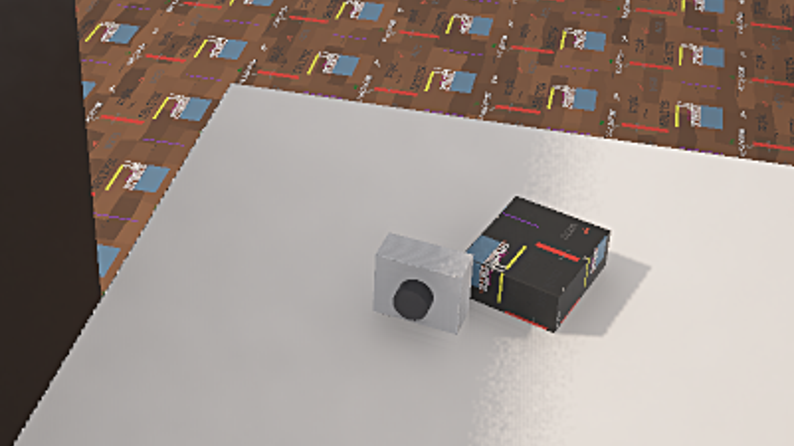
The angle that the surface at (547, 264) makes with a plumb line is 90 degrees.
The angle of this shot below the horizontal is 37 degrees.
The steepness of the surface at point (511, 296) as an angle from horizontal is 90 degrees.
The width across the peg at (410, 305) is 3 centimeters.
